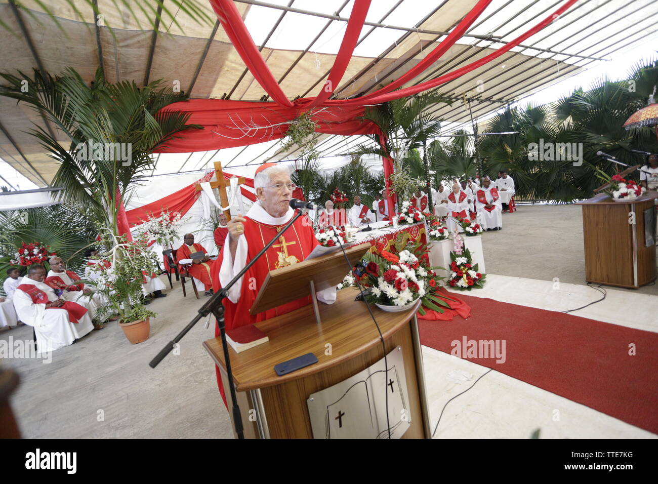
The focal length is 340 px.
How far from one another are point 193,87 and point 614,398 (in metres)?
7.19

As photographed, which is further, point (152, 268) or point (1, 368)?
point (152, 268)

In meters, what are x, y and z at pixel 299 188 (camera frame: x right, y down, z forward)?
(-0.93, -1.69, 10.53)

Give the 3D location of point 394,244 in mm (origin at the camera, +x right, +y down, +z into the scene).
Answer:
(1119, 39, 5785)

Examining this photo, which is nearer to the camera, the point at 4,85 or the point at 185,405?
the point at 185,405

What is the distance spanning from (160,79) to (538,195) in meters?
13.9

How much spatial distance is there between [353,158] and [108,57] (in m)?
9.46

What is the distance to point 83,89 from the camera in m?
4.50

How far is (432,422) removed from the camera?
2697mm

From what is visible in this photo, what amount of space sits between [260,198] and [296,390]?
1.63m

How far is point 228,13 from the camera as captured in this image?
3.14 meters

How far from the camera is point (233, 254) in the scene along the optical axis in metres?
2.52

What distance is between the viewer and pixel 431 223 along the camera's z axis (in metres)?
6.23

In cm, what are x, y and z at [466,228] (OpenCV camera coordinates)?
(245, -24, 598)

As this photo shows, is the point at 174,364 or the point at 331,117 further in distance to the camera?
the point at 331,117

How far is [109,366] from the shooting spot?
4.83m

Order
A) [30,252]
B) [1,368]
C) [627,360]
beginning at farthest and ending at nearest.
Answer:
1. [30,252]
2. [627,360]
3. [1,368]

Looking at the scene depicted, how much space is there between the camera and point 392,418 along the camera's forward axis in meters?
1.98

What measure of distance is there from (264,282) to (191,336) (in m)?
4.43

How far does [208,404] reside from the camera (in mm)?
3410

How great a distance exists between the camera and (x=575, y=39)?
1021 centimetres

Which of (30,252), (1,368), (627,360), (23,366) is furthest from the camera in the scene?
(30,252)

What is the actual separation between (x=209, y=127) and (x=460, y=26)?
169 inches
